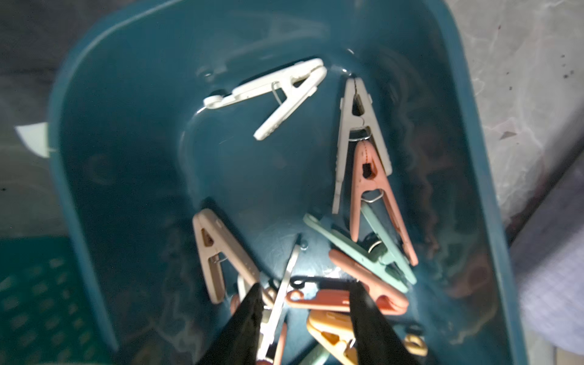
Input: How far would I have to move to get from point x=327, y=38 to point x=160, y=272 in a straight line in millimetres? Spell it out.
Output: One hundred fifty-six millimetres
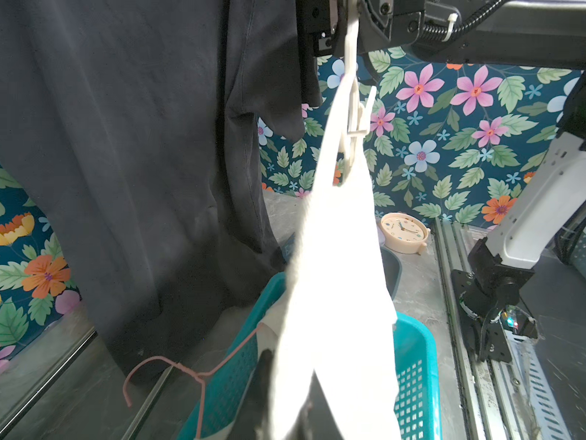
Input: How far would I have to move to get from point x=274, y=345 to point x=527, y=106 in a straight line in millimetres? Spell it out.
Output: Eight hundred seven millimetres
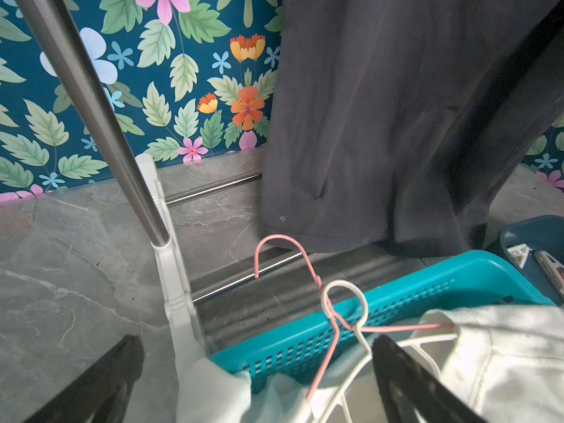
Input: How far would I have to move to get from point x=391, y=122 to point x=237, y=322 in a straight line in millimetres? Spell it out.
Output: Three hundred fifteen millimetres
